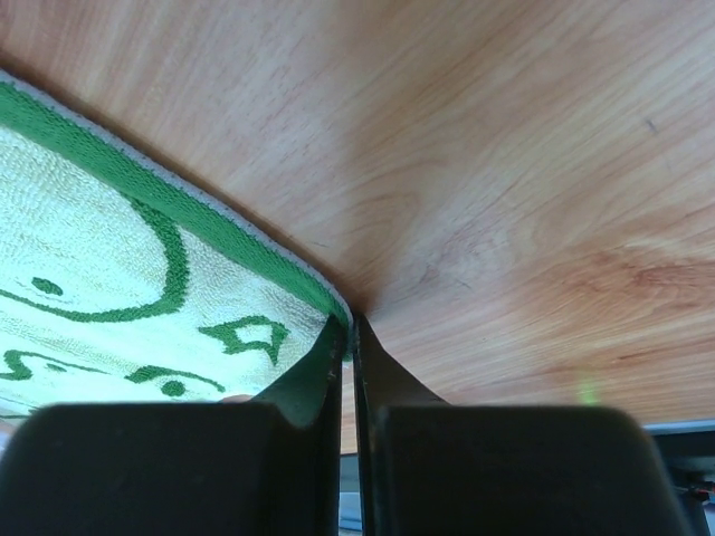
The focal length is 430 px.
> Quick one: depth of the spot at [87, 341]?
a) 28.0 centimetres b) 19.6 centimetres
b) 19.6 centimetres
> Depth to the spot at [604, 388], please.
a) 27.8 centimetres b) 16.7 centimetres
b) 16.7 centimetres
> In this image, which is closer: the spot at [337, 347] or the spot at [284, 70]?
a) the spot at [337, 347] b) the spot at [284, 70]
b) the spot at [284, 70]
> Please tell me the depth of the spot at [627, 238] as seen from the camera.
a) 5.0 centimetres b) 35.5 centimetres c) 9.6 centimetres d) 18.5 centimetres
c) 9.6 centimetres
